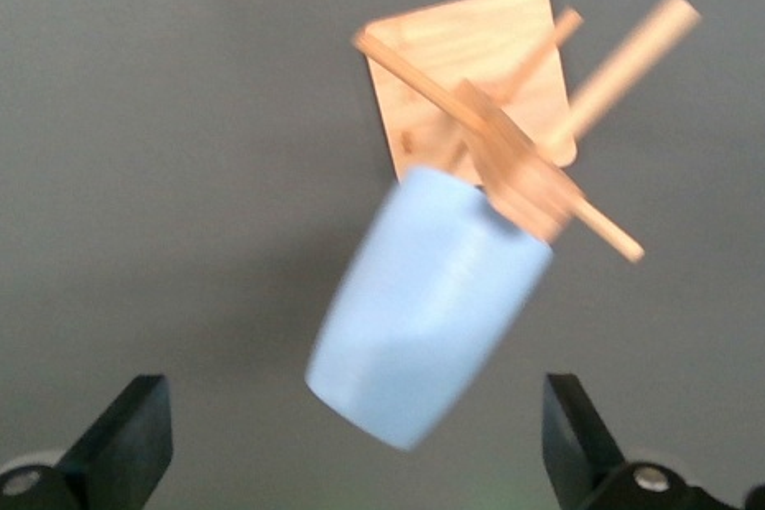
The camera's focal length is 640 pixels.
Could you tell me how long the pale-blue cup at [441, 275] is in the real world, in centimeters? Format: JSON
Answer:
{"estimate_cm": 10.7}
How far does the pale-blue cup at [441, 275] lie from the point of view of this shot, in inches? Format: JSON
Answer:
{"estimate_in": 9.9}
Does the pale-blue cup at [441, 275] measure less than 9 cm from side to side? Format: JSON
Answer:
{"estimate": true}
